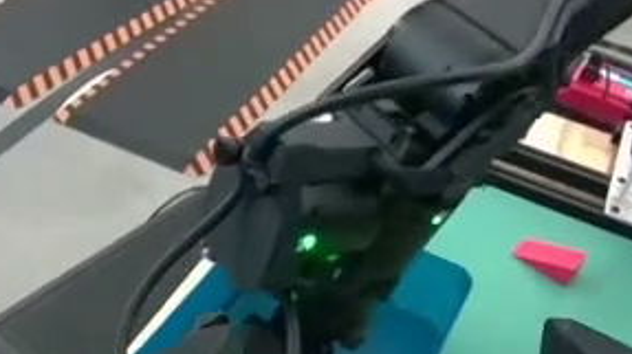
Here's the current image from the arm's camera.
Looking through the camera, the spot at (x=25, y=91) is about 2.1 metres away.
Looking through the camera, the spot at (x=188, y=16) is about 2.5 metres away.
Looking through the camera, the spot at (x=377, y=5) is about 2.7 metres away.
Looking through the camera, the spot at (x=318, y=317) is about 0.4 metres away.
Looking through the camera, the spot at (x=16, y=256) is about 1.7 metres away.
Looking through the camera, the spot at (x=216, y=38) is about 2.4 metres away.
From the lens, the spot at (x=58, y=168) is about 1.9 metres away.
